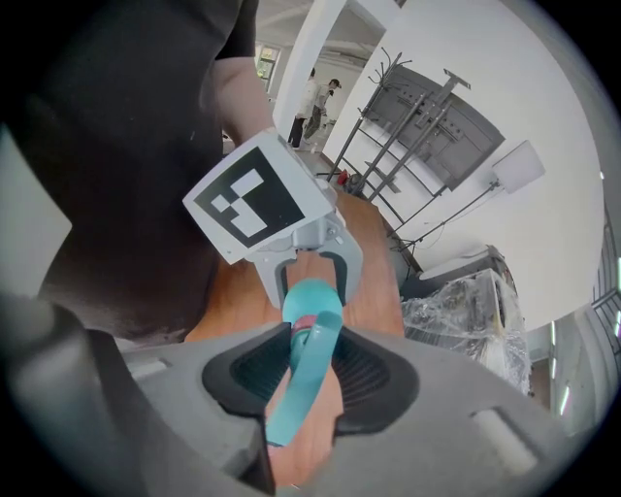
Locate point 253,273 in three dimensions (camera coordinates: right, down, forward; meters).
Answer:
(-0.136, 0.056, 0.326)

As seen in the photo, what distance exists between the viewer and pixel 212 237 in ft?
0.294

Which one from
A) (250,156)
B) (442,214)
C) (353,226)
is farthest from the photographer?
(442,214)

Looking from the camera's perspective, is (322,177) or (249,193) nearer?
(249,193)

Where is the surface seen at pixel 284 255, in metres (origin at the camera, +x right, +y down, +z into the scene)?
(-0.027, 0.007, 0.144)

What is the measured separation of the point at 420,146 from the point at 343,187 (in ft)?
3.905

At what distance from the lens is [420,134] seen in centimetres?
84.0

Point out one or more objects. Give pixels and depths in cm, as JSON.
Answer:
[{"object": "bottle", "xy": [313, 297], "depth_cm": 15.6}]

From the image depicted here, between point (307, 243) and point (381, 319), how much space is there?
415 mm

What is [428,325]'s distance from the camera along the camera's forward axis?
0.404m

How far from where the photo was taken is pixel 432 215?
46.88 inches

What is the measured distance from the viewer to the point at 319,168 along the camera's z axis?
2.085 meters

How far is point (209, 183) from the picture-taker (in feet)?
0.215

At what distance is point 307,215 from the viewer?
90mm

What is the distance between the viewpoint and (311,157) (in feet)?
7.168

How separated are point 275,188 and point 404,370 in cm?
10.5

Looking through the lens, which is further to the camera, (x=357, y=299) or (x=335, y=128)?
(x=335, y=128)

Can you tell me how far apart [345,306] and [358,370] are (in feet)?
1.053
